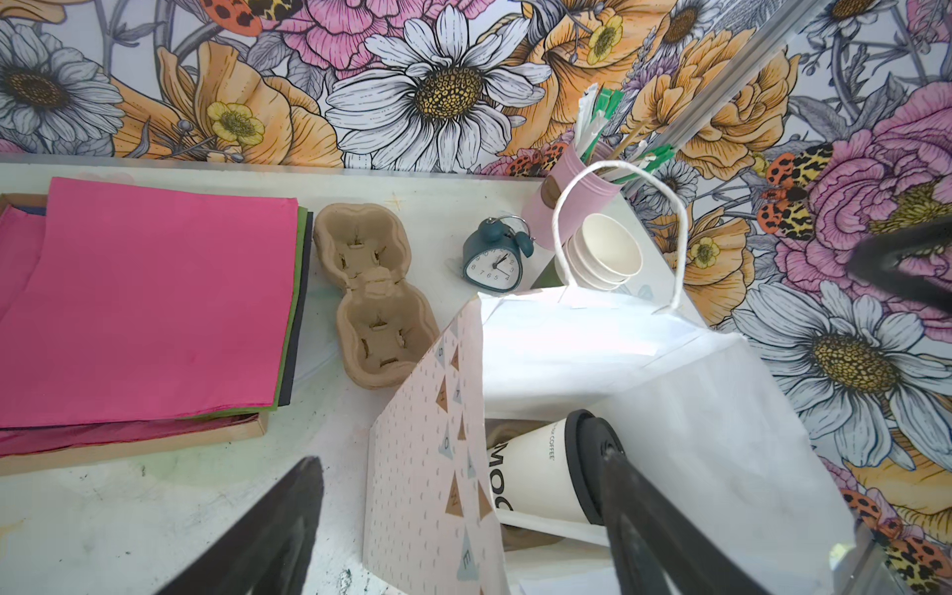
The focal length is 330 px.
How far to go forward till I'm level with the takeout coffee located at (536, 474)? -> 12.3 centimetres
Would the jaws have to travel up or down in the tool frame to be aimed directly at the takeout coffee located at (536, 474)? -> down
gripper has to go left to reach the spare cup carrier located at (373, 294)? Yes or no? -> yes
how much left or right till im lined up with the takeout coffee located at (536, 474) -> right 6.3 centimetres
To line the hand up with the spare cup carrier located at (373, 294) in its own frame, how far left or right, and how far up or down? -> left 9.6 centimetres, down 8.6 centimetres
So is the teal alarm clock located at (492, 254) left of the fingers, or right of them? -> right
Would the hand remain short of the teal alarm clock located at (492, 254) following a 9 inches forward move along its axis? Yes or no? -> yes
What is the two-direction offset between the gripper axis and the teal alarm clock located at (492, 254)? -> right 4.4 centimetres, down 8.2 centimetres
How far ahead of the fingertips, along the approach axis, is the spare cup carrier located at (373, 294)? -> 26.8 centimetres
